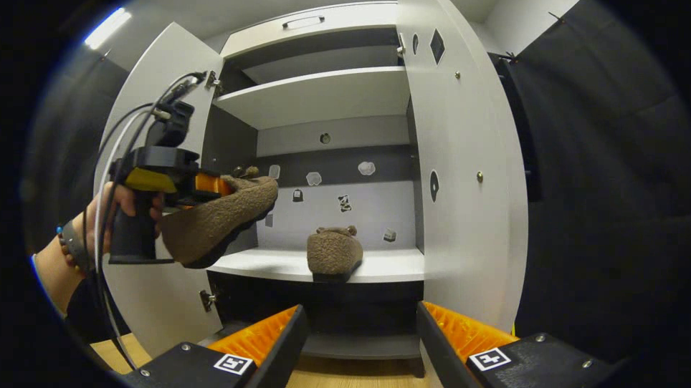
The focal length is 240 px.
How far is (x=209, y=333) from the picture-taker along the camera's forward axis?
0.36 meters

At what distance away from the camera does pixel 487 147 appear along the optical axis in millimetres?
130

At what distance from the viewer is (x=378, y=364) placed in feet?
1.38

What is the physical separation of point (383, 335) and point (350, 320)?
11.2 centimetres

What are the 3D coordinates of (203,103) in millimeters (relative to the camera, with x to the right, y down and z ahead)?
(-340, -245, 426)

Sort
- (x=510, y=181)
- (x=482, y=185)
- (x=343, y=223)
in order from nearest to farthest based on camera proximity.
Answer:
(x=510, y=181), (x=482, y=185), (x=343, y=223)

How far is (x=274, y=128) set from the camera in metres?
0.77

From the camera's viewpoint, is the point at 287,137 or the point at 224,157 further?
the point at 287,137

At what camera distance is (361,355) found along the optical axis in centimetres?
33.8

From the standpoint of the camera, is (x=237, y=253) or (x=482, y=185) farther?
(x=237, y=253)

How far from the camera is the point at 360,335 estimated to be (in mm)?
419

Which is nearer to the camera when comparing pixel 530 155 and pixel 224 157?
pixel 224 157

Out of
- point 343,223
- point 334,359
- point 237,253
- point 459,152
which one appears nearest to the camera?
point 459,152

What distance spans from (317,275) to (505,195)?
1.041 feet

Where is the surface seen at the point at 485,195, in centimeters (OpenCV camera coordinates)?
(9.8, 0.0, 13.8)

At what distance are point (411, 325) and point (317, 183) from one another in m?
0.55

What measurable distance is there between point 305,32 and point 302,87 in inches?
7.15

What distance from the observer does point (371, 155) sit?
72.4cm

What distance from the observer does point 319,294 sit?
0.64 meters

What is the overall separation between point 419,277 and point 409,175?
0.43 m

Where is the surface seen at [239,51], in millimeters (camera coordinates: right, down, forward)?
(-294, -439, 451)

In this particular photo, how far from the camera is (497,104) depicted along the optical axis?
0.11m

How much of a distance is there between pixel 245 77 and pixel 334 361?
37.89 inches
